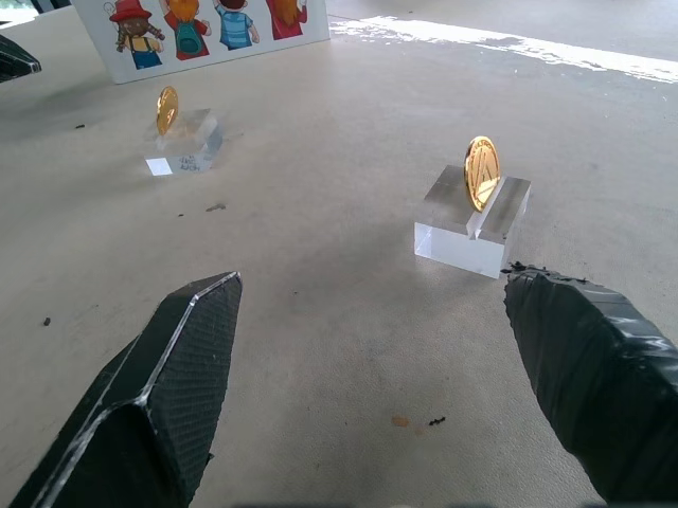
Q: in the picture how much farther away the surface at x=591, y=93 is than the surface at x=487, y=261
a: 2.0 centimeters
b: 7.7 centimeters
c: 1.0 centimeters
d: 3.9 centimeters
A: b
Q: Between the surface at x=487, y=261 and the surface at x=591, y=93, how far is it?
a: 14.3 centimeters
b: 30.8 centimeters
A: a
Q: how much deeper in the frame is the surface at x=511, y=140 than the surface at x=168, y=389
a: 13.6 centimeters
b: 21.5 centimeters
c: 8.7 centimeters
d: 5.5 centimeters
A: a
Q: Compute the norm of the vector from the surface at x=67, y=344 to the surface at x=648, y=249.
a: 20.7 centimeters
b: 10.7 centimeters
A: a
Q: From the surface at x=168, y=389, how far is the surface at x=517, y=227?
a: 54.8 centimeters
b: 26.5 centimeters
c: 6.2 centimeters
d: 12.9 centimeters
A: d
